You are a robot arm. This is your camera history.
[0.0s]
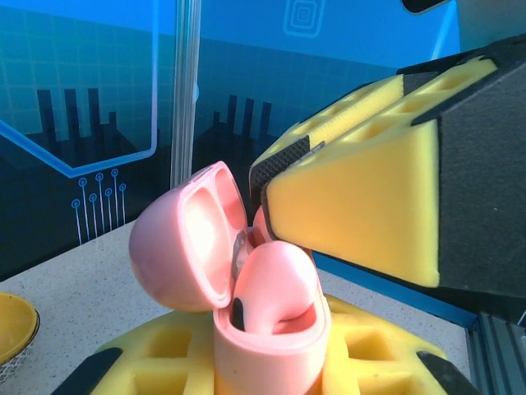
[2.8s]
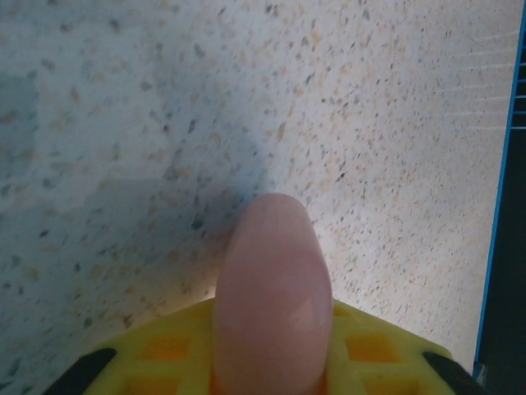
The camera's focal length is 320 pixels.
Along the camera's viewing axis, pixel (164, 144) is 0.08 meters out.
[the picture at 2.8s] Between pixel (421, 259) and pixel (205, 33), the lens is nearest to pixel (205, 33).
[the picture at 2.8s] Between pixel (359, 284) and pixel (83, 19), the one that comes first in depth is pixel (83, 19).
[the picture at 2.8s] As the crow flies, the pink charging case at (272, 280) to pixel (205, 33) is 0.07 meters.
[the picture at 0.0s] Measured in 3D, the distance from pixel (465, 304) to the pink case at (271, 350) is 0.72 meters.
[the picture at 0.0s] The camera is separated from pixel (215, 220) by 0.07 meters.
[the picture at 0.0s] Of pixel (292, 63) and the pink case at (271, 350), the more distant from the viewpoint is pixel (292, 63).
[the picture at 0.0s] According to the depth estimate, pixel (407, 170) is 0.06 meters from the camera.
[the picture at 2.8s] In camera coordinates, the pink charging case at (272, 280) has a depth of 0.06 meters.
